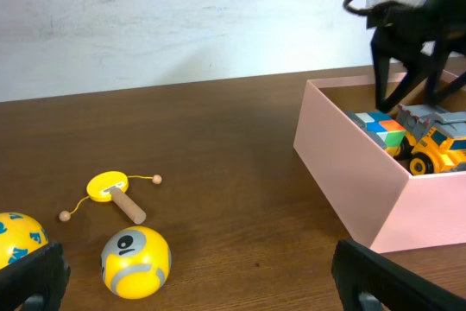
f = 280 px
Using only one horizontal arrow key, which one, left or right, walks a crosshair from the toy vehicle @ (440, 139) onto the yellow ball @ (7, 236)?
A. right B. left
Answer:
B
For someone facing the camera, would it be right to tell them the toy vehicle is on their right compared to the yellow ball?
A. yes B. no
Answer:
B
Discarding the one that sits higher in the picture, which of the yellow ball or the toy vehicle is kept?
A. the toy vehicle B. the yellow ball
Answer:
B
